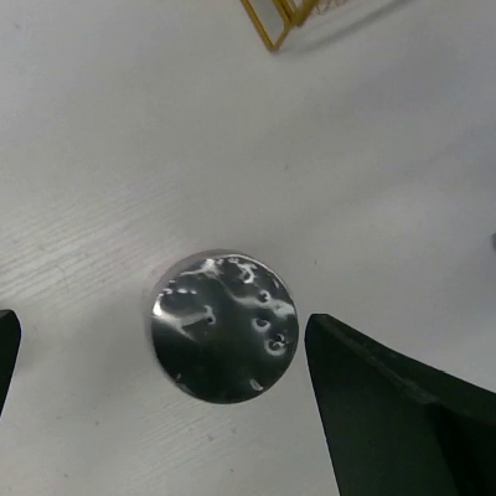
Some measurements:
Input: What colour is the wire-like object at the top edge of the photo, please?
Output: Golden yellow.
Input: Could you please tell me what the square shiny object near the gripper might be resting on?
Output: It's round, on a pale surface.
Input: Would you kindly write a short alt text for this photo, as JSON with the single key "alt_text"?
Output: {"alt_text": "A shiny disc on a pale tabletop beside dark gripper fingers, with part of a wire object at the top edge."}
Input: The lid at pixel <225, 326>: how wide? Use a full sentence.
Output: The estimated width of the lid at pixel <225, 326> is 5.6 cm.
